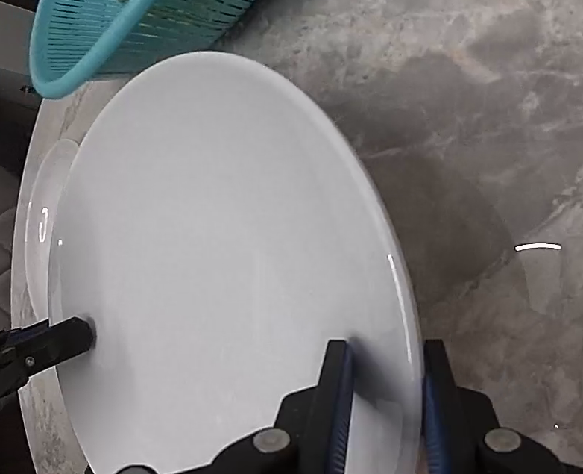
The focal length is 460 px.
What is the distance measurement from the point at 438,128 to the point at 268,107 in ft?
0.237

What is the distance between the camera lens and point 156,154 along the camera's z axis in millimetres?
191

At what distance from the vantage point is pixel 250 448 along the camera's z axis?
7.8cm

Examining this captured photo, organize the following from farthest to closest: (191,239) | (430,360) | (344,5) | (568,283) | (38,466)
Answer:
(38,466) > (344,5) > (191,239) > (568,283) > (430,360)

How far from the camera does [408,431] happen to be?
10.6cm

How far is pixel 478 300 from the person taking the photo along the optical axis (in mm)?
156

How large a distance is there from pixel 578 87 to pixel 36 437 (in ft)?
2.096

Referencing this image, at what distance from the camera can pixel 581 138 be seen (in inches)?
5.29

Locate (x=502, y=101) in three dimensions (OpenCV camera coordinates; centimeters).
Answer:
(7.8, -5.2, 15.5)

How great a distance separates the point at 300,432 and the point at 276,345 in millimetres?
72

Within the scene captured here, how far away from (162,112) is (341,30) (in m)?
0.095

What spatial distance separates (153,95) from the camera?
177mm

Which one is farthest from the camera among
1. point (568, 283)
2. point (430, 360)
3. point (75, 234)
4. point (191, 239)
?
point (75, 234)

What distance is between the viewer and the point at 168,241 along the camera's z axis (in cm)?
19.6

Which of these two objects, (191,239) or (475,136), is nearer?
(475,136)

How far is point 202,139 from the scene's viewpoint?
0.564ft

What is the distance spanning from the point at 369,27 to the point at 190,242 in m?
0.126

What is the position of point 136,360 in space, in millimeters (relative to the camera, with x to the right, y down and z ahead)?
(-79, 60, 212)

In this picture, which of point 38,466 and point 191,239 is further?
point 38,466

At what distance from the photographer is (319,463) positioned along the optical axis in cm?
7.6

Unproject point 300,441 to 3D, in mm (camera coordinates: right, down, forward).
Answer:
(0, 39, 83)

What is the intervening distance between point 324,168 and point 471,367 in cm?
9.4

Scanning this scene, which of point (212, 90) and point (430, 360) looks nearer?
point (430, 360)
